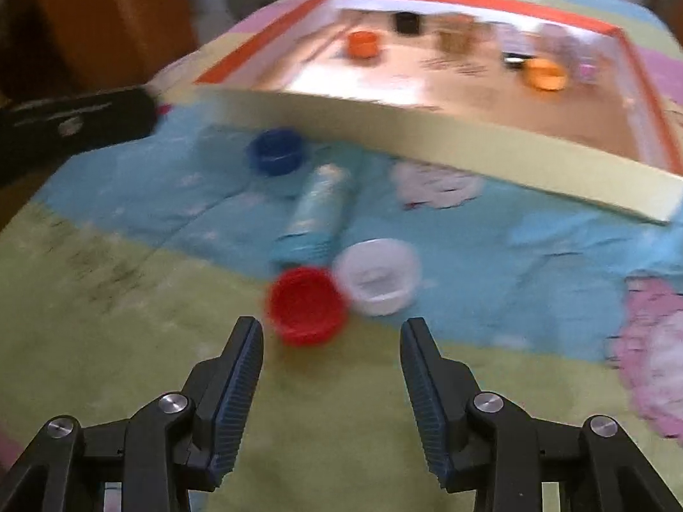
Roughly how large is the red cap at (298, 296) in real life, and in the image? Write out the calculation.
Real size ≈ 3.1 cm
Opposite edges: (285, 271), (324, 341)
Size in the image = √((324 - 285)² + (341 - 271)²) = 80 px
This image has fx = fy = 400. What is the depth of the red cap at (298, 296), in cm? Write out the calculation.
Distance from the camera = focal length × real size / size in the image = 400 × 3.1 / 80 = 15.5 cm
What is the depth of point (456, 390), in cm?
8.2
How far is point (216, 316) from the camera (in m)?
0.159
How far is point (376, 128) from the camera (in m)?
0.202
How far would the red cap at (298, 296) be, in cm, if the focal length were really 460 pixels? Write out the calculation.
Distance from the camera = focal length × real size / size in the image = 460 × 3.1 / 80 = 17.8 cm
